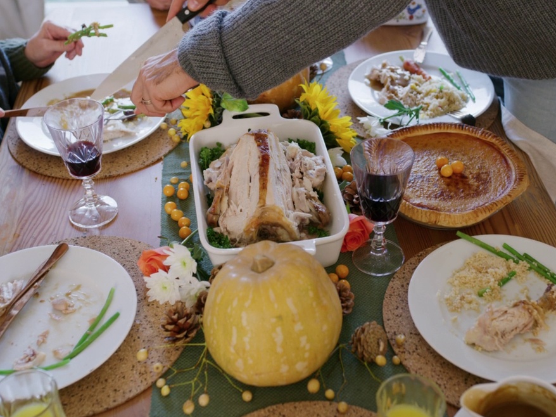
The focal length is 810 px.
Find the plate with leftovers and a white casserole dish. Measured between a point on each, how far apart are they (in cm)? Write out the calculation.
Plate with leftovers: at (511, 310), depth ~ 102.1 cm
White casserole dish: at (282, 133), depth ~ 132.1 cm
Gap in the image plane ~ 39.0 cm
Depth gap = 132.1 - 102.1 = 30.0 cm
Total distance = sqrt(gap in the image plane**2 + depth gap**2) = sqrt(39.0**2 + 30.0**2) = 49.2 cm
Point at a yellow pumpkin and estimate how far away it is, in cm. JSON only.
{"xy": [272, 315], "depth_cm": 92.3}
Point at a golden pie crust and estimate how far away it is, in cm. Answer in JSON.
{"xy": [465, 187], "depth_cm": 124.9}
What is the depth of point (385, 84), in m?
1.54
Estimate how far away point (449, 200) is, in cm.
122.3
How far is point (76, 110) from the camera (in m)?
1.25
